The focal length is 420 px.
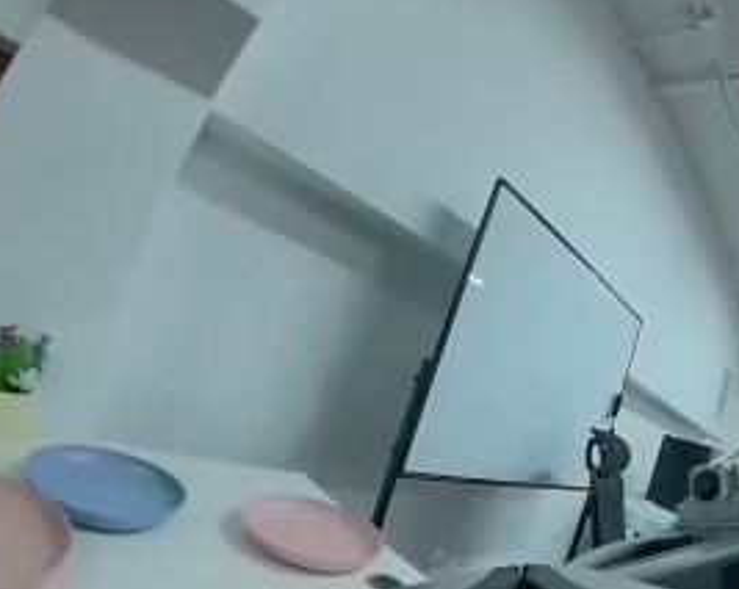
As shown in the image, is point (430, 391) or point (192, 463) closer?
point (192, 463)

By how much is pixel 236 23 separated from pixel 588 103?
158.6cm

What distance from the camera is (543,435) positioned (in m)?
1.424

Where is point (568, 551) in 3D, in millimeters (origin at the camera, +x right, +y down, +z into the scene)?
(1173, 1638, 2106)

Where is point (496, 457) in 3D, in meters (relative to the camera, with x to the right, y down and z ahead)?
(0.407, 0.550, 1.286)

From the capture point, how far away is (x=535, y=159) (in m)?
1.548

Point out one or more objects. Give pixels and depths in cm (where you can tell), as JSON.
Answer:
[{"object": "whiteboard", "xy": [513, 380], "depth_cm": 130.7}, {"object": "potted plant", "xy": [1, 374]}, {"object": "blue plate", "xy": [103, 482]}]

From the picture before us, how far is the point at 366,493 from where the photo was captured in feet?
4.577

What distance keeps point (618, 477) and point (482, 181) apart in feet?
3.816

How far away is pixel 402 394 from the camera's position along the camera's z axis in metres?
1.463

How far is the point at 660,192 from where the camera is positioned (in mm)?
2181

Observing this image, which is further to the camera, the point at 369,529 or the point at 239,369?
the point at 239,369

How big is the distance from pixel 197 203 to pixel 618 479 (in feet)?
5.117

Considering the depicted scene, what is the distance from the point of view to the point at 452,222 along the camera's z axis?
1.351 meters

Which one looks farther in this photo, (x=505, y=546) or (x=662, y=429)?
(x=662, y=429)

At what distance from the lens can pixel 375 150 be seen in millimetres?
1199

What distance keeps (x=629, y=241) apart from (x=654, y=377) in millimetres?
1027

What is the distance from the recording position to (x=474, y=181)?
1392mm
